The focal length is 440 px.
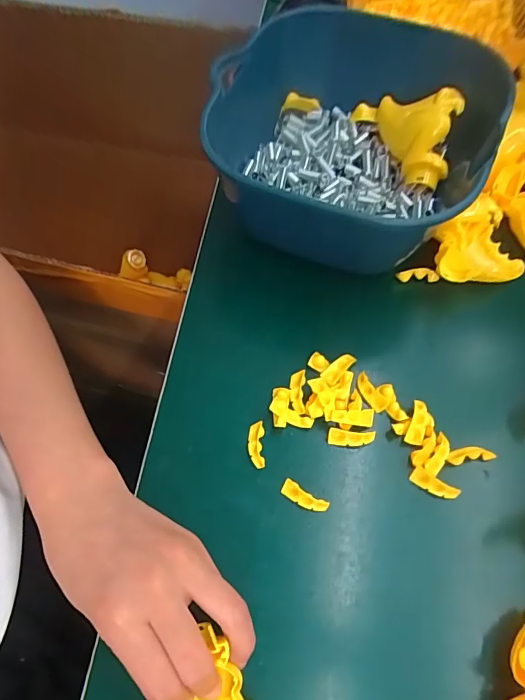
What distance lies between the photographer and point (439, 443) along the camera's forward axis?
0.906 feet

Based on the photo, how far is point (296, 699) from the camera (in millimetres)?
193

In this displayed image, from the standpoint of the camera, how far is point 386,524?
24.9 centimetres

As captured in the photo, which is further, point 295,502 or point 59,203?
point 59,203

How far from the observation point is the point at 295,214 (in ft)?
0.948

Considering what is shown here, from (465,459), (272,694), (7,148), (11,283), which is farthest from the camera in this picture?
(7,148)

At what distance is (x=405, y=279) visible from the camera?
350 mm

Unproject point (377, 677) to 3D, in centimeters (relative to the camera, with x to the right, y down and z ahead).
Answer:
(6.3, 17.6, 20.1)

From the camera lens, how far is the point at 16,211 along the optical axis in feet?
2.807

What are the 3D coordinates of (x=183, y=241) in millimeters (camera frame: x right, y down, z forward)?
(-152, -181, 890)

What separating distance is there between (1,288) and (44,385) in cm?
8.4

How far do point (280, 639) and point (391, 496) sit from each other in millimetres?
108

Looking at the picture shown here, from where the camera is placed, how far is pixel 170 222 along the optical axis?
86.3cm

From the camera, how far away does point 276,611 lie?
0.717ft

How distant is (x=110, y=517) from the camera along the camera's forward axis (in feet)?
0.669

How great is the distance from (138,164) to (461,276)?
0.606 metres

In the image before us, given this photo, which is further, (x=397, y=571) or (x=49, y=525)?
(x=397, y=571)

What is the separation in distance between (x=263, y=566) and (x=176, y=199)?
0.706 meters

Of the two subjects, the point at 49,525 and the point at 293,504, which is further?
the point at 293,504

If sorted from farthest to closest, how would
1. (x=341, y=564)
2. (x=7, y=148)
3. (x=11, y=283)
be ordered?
1. (x=7, y=148)
2. (x=11, y=283)
3. (x=341, y=564)

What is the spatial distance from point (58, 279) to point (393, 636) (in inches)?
14.90

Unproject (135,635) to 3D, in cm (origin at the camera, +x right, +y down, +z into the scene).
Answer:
(-5.5, 12.4, 16.1)
